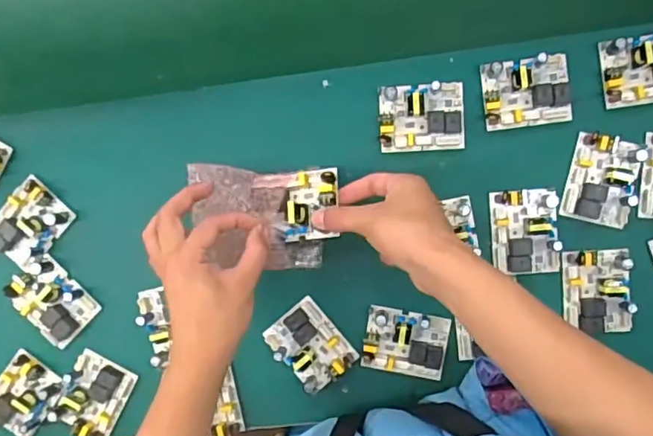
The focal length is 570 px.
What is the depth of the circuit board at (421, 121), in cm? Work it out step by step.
Endpoints: (377, 117), (464, 116)
Real span: about 8.3 cm
Apparent span = sqrt((464 - 377)^2 + (117 - 116)^2) = 87 px
Distance = focal length * real span / apparent span = 570 * 8.3 / 87 = 54.4 cm
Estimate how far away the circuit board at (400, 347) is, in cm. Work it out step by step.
Endpoints: (364, 335), (446, 351)
Real span: about 8.1 cm
Apparent span = sqrt((446 - 364)^2 + (351 - 335)^2) = 84 px
Distance = focal length * real span / apparent span = 570 * 8.1 / 84 = 55.0 cm
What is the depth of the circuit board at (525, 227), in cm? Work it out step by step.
Endpoints: (525, 188), (525, 274)
Real span: about 8.1 cm
Apparent span = 274 - 188 = 86 px
Distance = focal length * real span / apparent span = 570 * 8.1 / 86 = 53.7 cm
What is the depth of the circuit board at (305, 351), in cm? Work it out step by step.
Endpoints: (281, 317), (335, 380)
Real span: about 8.3 cm
Apparent span = sqrt((335 - 281)^2 + (380 - 317)^2) = 83 px
Distance = focal length * real span / apparent span = 570 * 8.3 / 83 = 57.0 cm
